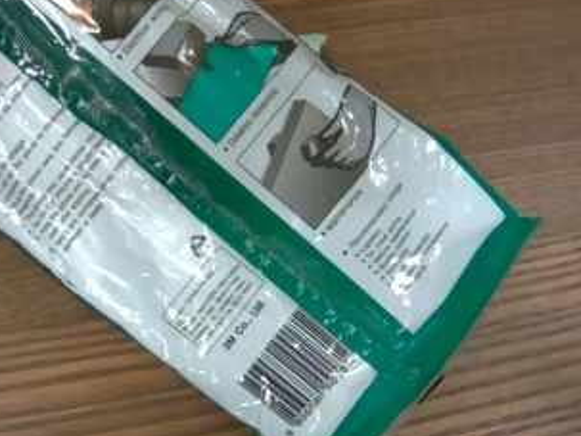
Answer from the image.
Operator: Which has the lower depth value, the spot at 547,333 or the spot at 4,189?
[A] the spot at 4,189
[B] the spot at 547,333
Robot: A
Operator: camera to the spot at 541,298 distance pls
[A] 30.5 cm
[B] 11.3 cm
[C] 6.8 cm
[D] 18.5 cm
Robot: A
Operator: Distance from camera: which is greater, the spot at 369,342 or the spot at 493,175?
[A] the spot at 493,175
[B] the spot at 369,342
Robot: A
